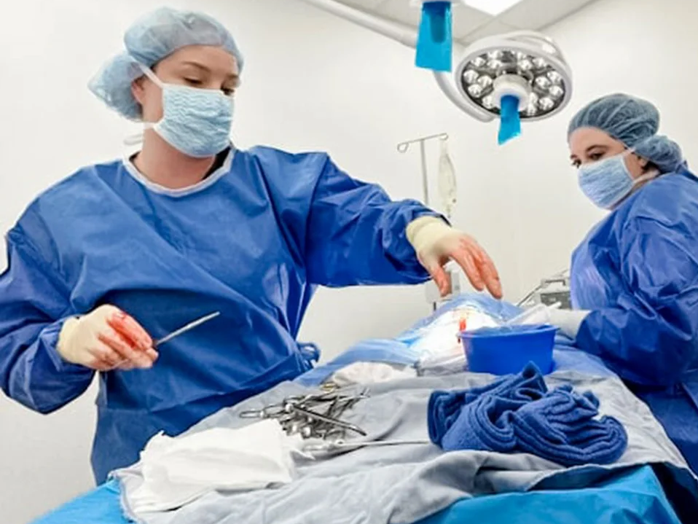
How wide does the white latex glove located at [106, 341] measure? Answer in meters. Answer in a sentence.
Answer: My estimate is 0.11m.
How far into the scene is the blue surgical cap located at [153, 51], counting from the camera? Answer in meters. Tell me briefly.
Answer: About 1.93m.
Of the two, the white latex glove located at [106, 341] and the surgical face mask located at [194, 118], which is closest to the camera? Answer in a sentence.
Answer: I'd say the white latex glove.
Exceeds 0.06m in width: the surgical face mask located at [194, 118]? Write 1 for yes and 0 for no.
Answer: 1
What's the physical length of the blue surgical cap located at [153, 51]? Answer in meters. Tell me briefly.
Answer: around 0.29m
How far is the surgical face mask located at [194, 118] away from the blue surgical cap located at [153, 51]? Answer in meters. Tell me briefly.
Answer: roughly 0.18m
